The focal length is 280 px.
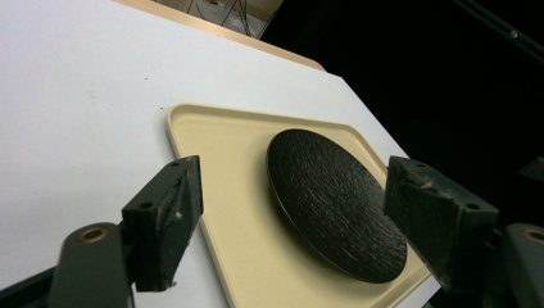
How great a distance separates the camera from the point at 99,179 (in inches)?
8.28

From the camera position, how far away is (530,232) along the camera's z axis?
0.06m

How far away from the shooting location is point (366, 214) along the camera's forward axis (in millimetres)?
351

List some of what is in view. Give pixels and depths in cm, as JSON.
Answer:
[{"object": "plate", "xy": [334, 193], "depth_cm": 35.0}]

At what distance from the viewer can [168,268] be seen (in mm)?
70

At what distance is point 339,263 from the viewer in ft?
0.86

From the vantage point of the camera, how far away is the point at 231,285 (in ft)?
0.70

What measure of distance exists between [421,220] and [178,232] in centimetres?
7.0

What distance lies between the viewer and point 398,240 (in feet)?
1.13

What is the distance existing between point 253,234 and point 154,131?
138 mm

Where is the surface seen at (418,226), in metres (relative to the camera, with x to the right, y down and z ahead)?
(0.044, 0.022, 0.083)

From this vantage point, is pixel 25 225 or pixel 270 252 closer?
pixel 25 225

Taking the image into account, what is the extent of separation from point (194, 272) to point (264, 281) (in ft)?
0.20

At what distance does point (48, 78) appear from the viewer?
241 mm

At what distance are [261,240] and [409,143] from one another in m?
1.17

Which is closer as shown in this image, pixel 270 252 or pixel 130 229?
pixel 130 229

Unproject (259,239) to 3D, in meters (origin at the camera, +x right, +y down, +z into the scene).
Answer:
(-0.011, 0.079, 0.257)
